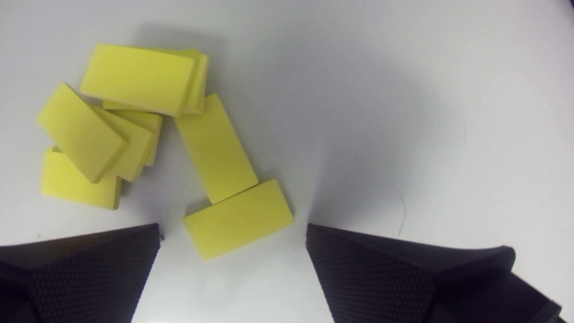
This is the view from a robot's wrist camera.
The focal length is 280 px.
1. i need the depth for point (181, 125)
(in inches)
approx. 4.3 in
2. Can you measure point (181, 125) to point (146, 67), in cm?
approx. 3.0 cm
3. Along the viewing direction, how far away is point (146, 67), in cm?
approx. 8.6 cm
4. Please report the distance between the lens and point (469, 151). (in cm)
approx. 14.0 cm
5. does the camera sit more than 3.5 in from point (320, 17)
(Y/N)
Y
